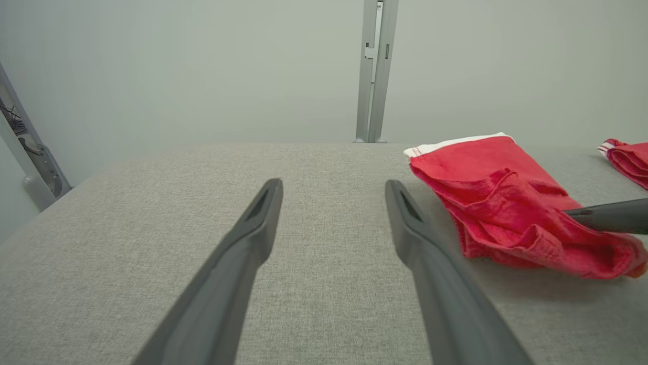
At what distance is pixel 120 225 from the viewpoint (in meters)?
0.281

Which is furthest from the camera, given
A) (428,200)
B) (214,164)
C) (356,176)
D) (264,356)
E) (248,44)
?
(248,44)

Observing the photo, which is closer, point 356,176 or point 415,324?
point 415,324

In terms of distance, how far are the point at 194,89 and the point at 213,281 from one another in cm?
77.1

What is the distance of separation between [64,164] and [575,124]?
65.92 inches

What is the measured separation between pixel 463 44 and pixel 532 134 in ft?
1.259

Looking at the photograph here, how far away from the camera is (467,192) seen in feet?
0.711

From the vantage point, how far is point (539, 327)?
186mm

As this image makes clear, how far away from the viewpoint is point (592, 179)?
35.1 centimetres

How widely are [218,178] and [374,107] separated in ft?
1.715

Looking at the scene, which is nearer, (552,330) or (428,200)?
(552,330)

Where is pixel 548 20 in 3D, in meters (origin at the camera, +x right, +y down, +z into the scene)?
(0.568, -0.410, 0.599)

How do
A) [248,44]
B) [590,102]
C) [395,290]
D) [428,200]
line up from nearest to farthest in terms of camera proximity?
1. [395,290]
2. [428,200]
3. [248,44]
4. [590,102]

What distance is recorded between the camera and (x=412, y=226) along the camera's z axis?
86 mm

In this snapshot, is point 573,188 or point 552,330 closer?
point 552,330

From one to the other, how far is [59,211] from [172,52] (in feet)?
1.641

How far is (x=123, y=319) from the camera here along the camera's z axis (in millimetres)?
196

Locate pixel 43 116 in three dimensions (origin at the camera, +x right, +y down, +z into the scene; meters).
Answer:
(-0.860, -0.200, 0.734)

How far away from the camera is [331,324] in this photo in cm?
19.2

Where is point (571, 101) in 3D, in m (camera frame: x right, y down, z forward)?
(0.734, -0.239, 0.716)

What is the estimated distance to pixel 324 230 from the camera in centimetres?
26.6

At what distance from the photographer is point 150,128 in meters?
0.763

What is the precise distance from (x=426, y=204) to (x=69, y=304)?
35.1 centimetres
